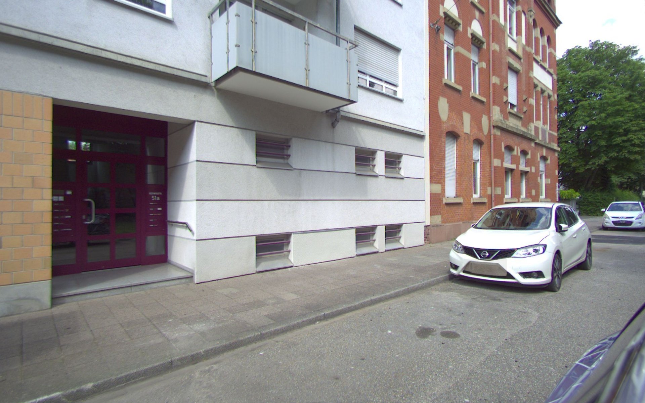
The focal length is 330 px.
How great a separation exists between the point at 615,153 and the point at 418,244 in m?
31.7

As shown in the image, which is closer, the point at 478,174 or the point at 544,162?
the point at 478,174

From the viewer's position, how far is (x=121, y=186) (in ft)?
21.3

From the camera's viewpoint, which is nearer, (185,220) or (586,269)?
(185,220)

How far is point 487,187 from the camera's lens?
46.4ft

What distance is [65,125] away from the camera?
5930mm

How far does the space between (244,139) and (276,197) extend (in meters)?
1.35

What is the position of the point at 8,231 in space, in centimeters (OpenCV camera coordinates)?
(-399, 42, 429)

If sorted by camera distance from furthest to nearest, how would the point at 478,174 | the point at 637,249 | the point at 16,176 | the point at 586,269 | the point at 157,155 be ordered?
the point at 478,174
the point at 637,249
the point at 586,269
the point at 157,155
the point at 16,176

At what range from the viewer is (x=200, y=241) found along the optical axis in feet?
19.6

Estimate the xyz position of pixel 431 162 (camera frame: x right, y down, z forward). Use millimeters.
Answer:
(3799, -1150, 11227)

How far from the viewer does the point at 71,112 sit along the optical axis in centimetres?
602

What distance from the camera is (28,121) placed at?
14.6 feet

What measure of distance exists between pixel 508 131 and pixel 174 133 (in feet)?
47.6

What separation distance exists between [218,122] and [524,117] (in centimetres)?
1653

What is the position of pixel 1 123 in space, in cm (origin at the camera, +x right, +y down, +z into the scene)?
(-406, -91, 427)

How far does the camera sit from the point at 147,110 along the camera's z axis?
17.8 ft

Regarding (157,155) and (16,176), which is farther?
(157,155)

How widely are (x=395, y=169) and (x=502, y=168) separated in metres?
7.38

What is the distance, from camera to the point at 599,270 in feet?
23.7

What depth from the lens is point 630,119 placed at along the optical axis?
3009cm

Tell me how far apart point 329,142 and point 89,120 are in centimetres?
492

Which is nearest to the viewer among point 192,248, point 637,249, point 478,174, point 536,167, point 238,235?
point 192,248
